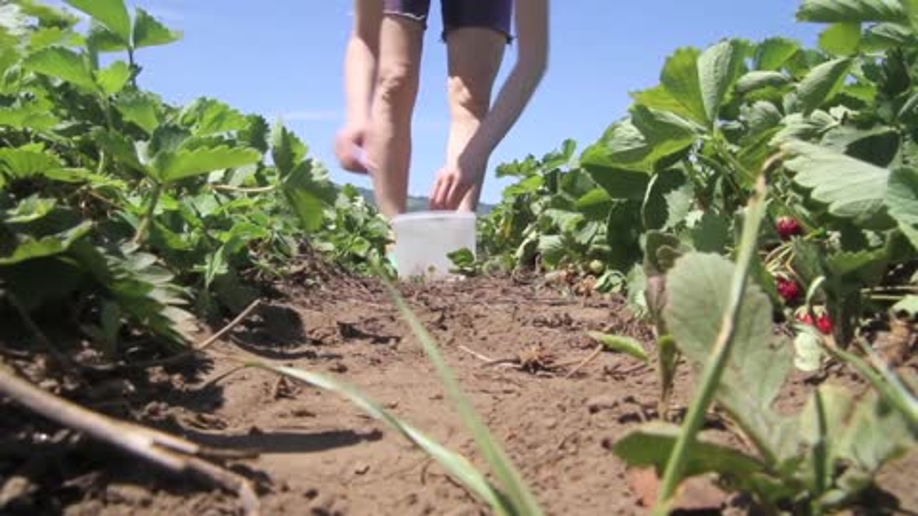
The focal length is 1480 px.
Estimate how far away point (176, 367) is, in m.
1.078
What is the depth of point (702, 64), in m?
1.144
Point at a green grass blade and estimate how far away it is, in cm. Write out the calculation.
Location: (620, 344)
Edges: (588, 333), (649, 358)
Apparent span = sqrt((649 - 588)^2 + (358 - 333)^2) = 66 px
True span ≈ 4.5 cm
Depth = focal length * true span / apparent span = 1480 * 4.5 / 66 = 100.9 cm
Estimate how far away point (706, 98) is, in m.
1.144
